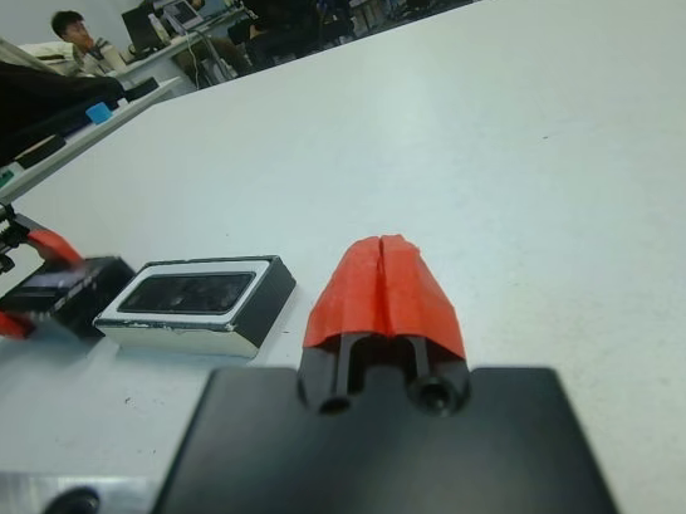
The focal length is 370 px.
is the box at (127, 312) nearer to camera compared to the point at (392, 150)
Yes.
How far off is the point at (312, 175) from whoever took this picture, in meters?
Its depth is about 0.315 m.
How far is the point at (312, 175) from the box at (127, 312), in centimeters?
Looks like 16.8 cm.
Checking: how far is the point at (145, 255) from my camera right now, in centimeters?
31.7 cm.
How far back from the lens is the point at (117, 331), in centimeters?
I'd estimate 21.1 cm.
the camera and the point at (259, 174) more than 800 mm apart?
No.
